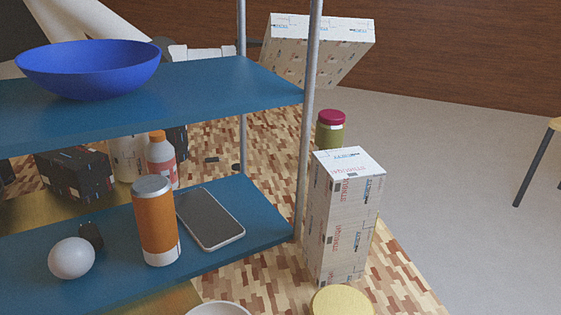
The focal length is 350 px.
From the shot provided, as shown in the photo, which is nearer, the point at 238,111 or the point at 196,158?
the point at 238,111

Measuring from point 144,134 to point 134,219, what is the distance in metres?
0.170

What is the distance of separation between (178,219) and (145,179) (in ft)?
0.508

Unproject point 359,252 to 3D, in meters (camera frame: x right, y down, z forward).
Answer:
(0.113, 0.135, 0.506)

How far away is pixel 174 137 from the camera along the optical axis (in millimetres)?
761

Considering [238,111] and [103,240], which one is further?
[103,240]

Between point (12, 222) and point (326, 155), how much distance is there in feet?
1.817

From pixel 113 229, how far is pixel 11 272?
142mm

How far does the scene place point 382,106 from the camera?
111.51 inches

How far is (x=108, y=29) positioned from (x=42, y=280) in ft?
1.707

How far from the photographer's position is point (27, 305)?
459 mm

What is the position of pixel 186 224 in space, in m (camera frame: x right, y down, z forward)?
(-0.156, 0.112, 0.593)

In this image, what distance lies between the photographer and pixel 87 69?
0.479 metres

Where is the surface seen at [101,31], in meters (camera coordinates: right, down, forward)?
(-0.385, -0.271, 0.761)

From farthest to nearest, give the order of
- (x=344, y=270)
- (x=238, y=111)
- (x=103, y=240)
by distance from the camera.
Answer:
(x=103, y=240)
(x=344, y=270)
(x=238, y=111)

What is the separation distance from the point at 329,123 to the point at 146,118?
393mm

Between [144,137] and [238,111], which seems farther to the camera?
[144,137]

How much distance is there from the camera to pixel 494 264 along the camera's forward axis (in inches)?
55.91

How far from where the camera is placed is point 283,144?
2.959ft

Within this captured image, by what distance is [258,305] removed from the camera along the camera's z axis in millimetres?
492

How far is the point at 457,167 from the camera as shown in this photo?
6.748ft

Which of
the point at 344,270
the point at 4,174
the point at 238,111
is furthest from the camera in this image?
the point at 4,174

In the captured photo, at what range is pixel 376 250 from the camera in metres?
0.592
